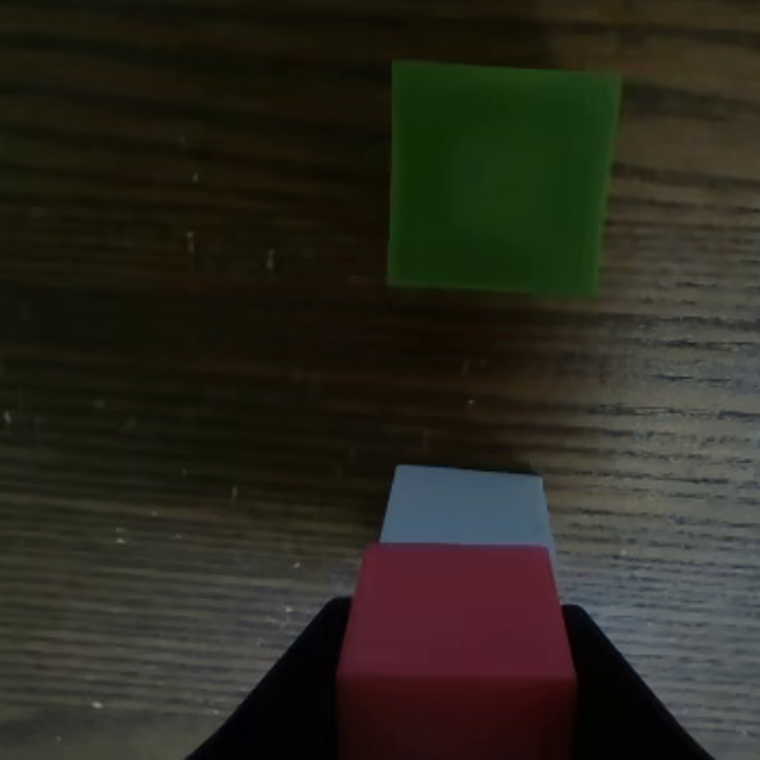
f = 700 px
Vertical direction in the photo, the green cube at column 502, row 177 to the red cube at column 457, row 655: down.
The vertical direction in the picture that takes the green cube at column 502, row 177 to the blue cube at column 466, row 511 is down.
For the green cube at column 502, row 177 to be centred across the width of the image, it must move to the left.
